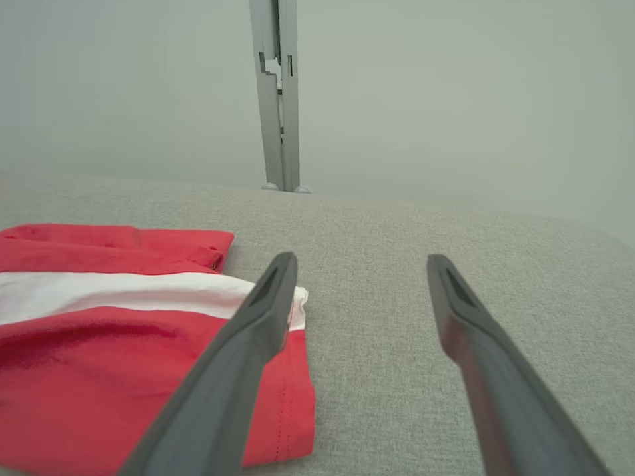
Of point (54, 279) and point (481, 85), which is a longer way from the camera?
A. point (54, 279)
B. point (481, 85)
B. point (481, 85)
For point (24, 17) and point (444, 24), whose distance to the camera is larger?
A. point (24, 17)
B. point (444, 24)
A. point (24, 17)
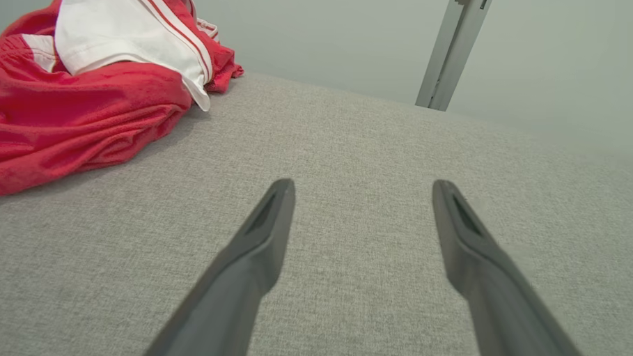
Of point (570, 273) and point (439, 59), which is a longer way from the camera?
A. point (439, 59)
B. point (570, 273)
A. point (439, 59)
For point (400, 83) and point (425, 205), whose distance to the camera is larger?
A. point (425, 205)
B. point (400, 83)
B. point (400, 83)
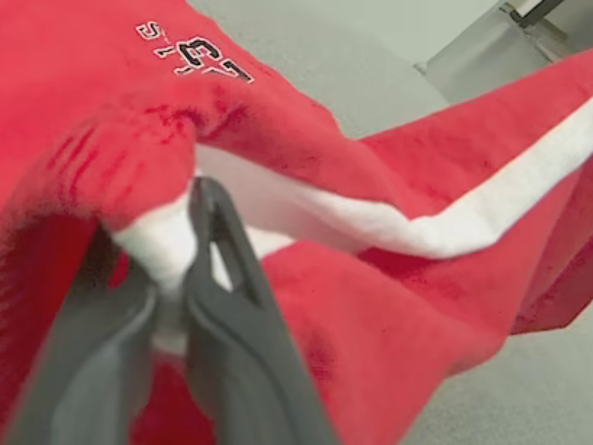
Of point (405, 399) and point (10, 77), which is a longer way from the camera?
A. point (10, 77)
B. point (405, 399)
A. point (10, 77)
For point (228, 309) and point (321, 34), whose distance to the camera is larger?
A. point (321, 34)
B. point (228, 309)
A. point (321, 34)
